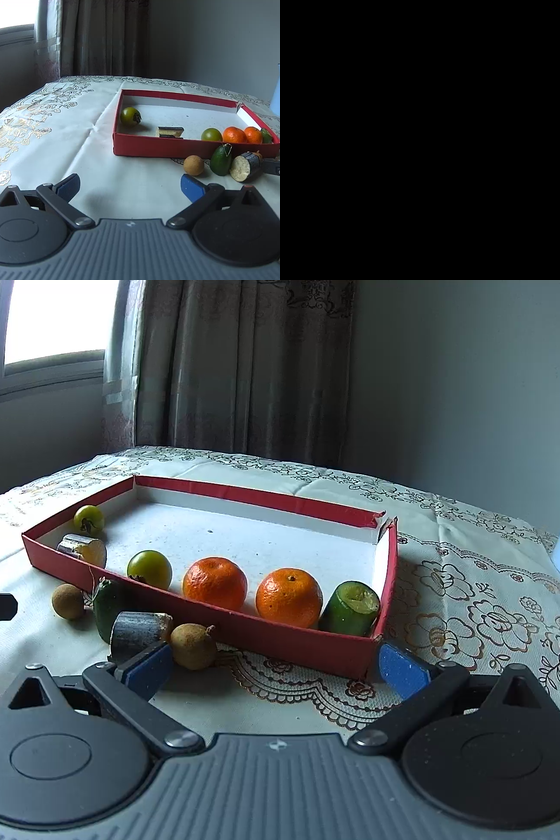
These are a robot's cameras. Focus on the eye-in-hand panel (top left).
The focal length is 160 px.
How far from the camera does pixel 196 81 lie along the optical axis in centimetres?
113.7

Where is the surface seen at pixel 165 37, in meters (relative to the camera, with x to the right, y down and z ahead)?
(0.211, -0.813, 1.082)

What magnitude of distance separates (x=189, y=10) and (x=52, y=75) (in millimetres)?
1088

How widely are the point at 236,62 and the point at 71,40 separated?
1070 mm

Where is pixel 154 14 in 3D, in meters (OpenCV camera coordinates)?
(0.139, -1.016, 1.011)

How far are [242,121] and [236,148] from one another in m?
0.189

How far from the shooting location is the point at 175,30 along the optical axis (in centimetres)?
101.9

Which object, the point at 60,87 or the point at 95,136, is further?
the point at 60,87

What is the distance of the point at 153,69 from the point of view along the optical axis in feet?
4.113

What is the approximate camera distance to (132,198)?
0.156 m

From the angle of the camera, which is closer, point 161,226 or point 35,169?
point 161,226

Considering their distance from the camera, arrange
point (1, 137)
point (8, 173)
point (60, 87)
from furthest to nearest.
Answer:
point (60, 87) > point (1, 137) > point (8, 173)

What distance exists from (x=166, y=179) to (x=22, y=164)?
189 mm

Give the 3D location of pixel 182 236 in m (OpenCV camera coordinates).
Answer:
(0.017, 0.037, 0.053)

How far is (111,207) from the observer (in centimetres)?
14.4

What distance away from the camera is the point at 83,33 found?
0.585 meters

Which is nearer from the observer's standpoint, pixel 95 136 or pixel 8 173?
pixel 8 173

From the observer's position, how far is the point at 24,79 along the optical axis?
1.940ft

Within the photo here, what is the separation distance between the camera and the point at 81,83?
487mm

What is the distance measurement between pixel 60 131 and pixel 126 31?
1.064 metres

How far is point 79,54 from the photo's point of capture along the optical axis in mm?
635

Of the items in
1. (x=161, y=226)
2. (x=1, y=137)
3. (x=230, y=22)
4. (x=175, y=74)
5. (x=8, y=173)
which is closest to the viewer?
(x=161, y=226)

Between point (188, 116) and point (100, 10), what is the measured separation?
2.515ft
